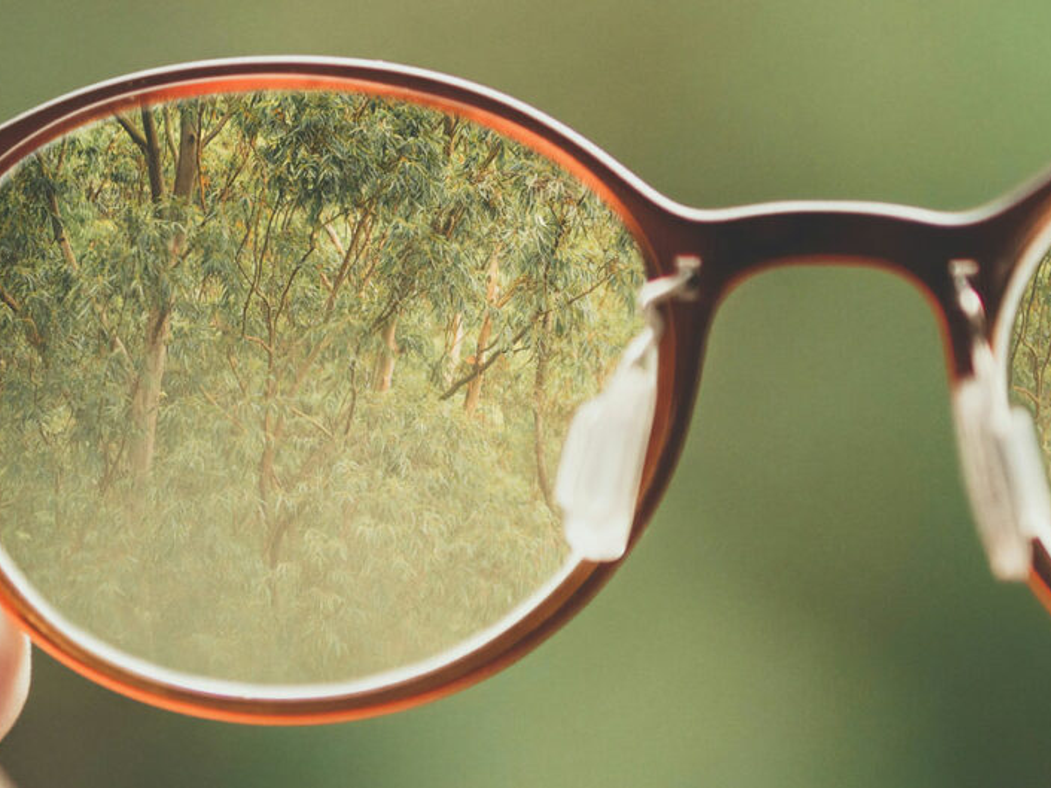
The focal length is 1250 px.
Along the camera's viewing axis, how much farther is pixel 791,148 than the lens rim at pixel 183,82 (inches)?
1
At what distance from the camera does the nose bridge at pixel 844,245 appear (inches)?
3
In this picture, how far from the camera is the right lens at pixel 277,376 (inches)?
3
What's the z-distance of pixel 18,151 from the camera (inches)?
3
Guess how far pixel 404,541 is from the lens. (in inches)
3
Depth to pixel 192,20, please. (in inches)
5
